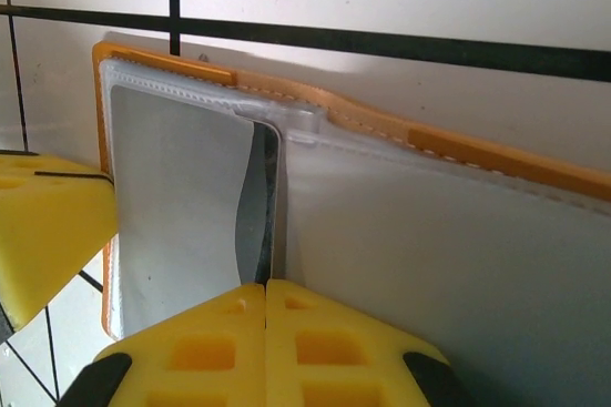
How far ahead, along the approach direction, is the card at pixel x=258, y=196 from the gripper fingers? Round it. 1 centimeter
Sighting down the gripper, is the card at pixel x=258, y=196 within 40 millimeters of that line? yep
